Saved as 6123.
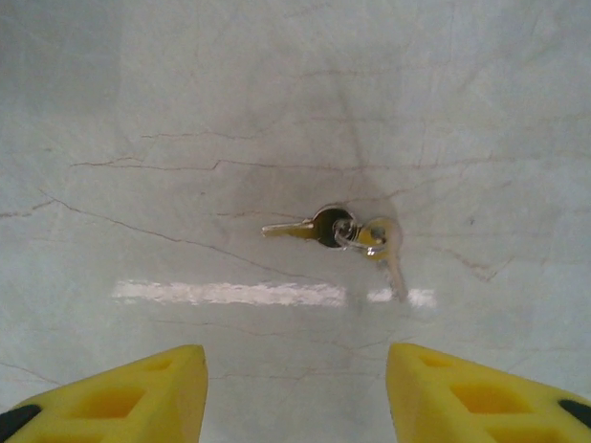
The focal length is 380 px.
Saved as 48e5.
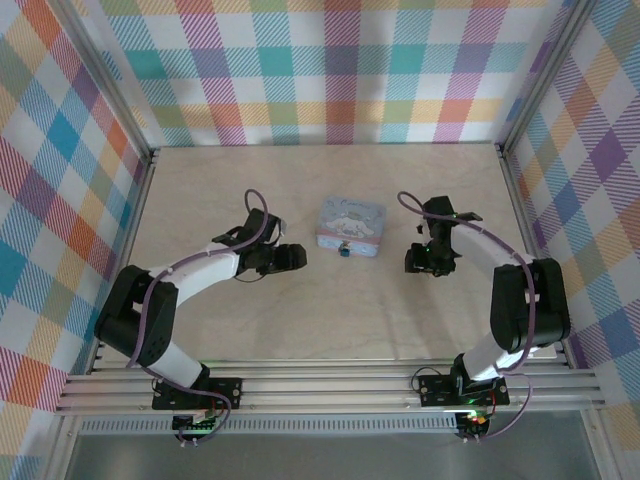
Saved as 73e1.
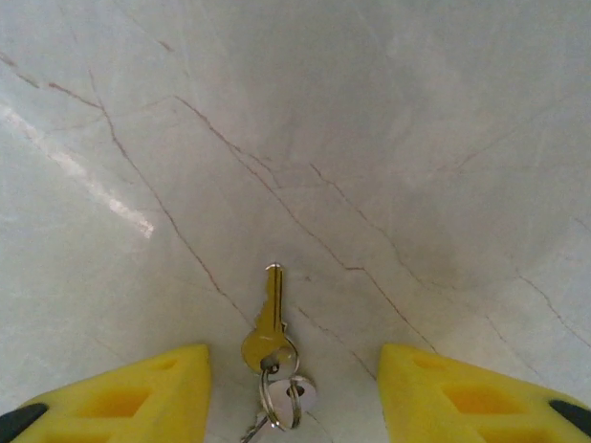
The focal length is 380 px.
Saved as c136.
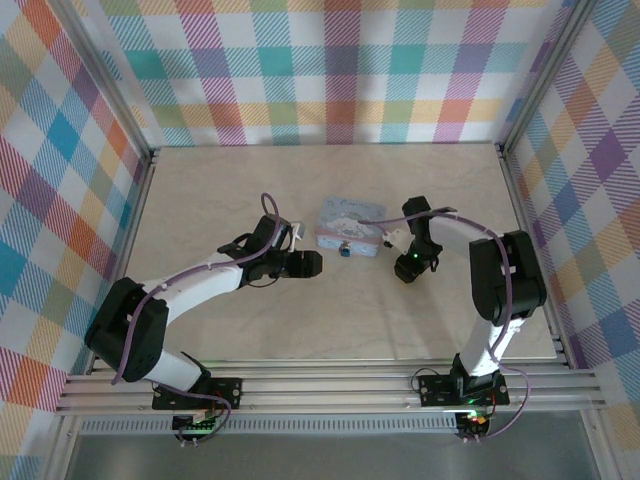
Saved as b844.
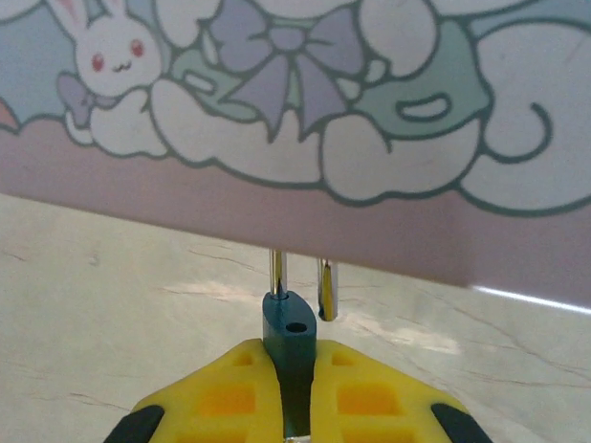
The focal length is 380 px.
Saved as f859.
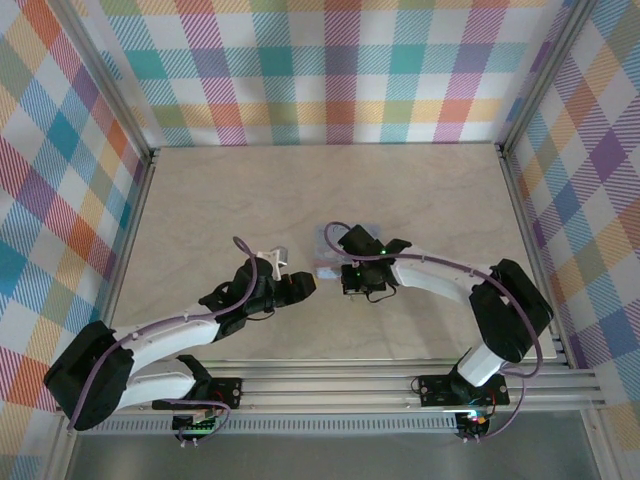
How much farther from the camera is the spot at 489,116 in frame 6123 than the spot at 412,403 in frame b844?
3.8 cm.
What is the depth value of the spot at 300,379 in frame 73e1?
9.2 cm.
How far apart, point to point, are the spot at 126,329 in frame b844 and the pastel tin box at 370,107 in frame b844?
15.0 cm.
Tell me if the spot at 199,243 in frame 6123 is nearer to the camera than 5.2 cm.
No.
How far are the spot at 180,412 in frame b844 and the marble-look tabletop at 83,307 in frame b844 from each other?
12.4 cm.
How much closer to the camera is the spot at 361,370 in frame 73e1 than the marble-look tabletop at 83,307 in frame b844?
6.7 cm.
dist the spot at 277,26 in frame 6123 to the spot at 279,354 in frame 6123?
10.7 cm.
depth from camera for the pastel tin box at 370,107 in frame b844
4.5 cm.
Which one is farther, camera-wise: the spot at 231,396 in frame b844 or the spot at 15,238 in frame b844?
The spot at 15,238 in frame b844.
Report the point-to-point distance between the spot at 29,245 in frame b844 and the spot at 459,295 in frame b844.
17.3 cm.
